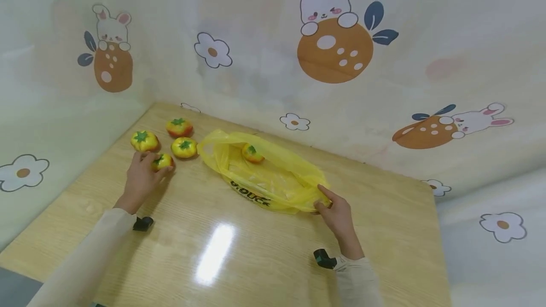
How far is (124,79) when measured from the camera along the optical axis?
0.559 metres

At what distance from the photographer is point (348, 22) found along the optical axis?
332 millimetres

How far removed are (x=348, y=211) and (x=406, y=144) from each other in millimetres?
294

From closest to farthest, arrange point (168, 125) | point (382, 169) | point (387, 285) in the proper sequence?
point (387, 285) → point (168, 125) → point (382, 169)

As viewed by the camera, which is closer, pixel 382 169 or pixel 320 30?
pixel 320 30

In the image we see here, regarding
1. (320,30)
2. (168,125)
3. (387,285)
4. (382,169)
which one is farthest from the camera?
(382,169)

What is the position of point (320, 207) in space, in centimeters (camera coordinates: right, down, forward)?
(13.0, 13.8, 48.6)

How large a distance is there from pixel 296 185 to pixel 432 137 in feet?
1.245

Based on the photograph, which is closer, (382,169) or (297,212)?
(297,212)

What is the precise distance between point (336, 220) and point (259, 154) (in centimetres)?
27.1

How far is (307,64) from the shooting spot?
1.374 feet

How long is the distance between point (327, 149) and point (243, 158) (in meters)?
0.283

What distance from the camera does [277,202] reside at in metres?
0.550

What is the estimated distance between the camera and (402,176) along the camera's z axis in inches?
28.20

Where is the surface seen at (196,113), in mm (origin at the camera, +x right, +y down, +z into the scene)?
(-235, -154, 724)

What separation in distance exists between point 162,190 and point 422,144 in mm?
716

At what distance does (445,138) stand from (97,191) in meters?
0.890

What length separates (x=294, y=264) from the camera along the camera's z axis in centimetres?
50.1

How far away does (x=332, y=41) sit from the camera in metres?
0.366

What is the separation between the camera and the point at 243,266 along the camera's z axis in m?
0.498

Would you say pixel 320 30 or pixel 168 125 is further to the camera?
pixel 168 125

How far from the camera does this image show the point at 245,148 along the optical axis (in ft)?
2.059

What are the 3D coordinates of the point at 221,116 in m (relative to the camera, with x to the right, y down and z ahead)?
(-0.144, -0.140, 0.708)
